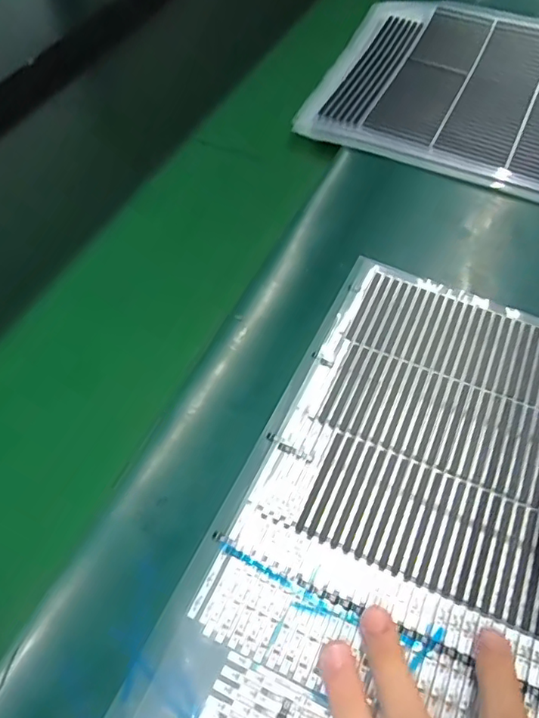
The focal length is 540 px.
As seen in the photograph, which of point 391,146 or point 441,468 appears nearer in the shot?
point 441,468

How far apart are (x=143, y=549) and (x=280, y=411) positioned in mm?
105

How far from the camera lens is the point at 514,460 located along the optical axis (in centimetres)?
29.9

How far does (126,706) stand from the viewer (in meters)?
0.24

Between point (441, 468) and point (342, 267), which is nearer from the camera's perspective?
point (441, 468)

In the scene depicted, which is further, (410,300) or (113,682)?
(410,300)

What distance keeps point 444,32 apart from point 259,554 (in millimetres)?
520

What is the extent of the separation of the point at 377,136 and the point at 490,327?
203 mm

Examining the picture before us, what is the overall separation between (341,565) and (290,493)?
4.6 centimetres

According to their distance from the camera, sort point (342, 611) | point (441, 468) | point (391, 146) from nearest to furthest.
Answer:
point (342, 611), point (441, 468), point (391, 146)

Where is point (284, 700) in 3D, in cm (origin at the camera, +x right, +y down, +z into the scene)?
(0.7, 15.1, 23.5)

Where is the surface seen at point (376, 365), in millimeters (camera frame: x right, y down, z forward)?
(68, 5, 335)

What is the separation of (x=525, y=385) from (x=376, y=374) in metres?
0.09

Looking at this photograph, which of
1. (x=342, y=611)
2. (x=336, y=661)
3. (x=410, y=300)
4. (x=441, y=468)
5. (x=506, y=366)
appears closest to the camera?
(x=336, y=661)

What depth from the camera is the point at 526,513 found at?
28.1cm

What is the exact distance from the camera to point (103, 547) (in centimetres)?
27.8

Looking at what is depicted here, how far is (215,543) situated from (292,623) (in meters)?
0.06

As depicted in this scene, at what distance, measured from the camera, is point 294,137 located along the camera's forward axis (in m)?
0.47

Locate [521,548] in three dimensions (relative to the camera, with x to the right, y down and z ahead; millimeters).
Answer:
(131, 98, 271)

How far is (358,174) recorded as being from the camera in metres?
0.44

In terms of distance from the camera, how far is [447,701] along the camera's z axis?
233 millimetres

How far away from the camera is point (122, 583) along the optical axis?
0.27 meters

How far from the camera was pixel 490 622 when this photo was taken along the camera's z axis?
251 mm
